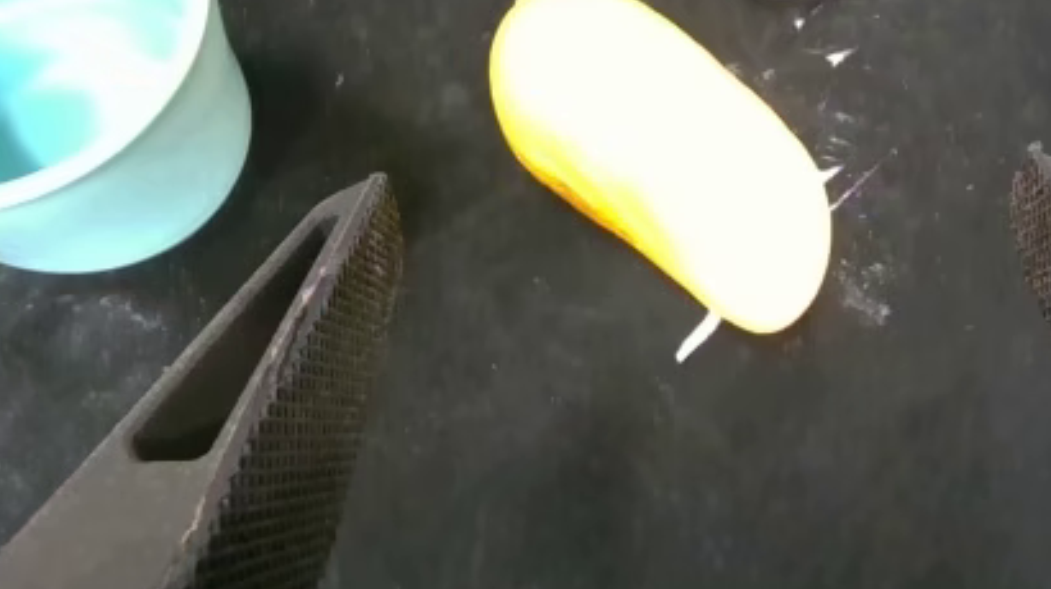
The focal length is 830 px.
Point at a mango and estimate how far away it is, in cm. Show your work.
Pixel: (660, 147)
Edge pixels: (504, 17), (821, 277)
Span in the image = √((821 − 504)² + (277 − 17)²) = 410 px
Actual span ≈ 11.6 cm
Depth = focal length × actual span ÷ span in the image = 830 × 11.6 ÷ 410 = 23.5 cm
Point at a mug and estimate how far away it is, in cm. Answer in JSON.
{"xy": [11, 44], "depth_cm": 20.8}
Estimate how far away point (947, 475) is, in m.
0.274
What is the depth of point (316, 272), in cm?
9.1
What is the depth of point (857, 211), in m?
0.287
